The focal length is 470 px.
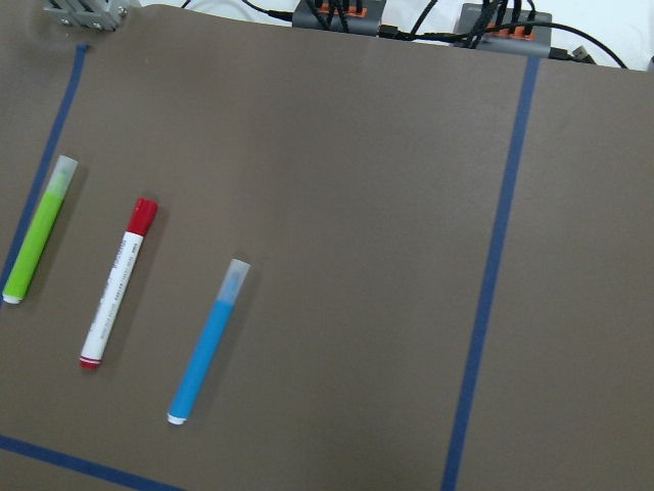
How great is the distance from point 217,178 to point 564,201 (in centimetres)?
28.4

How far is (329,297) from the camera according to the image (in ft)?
1.229

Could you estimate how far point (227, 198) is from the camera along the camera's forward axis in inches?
15.79

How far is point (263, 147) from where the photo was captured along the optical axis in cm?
40.6

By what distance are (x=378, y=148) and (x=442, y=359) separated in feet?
0.580

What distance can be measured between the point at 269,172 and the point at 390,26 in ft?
0.760

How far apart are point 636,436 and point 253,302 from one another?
0.968ft

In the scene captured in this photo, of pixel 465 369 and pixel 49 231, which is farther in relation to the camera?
pixel 49 231

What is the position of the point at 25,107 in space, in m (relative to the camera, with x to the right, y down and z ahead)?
(-0.285, -0.128, 0.443)

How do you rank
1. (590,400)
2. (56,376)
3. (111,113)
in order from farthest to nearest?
(111,113) > (56,376) > (590,400)

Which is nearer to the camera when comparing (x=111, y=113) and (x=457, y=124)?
(x=457, y=124)

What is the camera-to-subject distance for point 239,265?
378mm

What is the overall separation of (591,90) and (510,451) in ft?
0.953

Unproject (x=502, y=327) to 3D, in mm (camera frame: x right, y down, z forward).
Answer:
(132, 63, 355)

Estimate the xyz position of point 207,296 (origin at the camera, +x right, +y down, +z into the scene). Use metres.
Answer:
(-0.098, 0.043, 0.386)

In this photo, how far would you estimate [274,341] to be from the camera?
14.68 inches

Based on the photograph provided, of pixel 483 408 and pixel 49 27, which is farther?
pixel 49 27

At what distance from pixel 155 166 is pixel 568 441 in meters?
0.393

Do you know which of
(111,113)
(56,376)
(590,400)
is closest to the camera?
(590,400)

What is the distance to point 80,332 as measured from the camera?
39.3 cm

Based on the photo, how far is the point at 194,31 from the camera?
43.5 cm

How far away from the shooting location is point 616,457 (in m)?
0.329

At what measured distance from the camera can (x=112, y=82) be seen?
1.433 feet
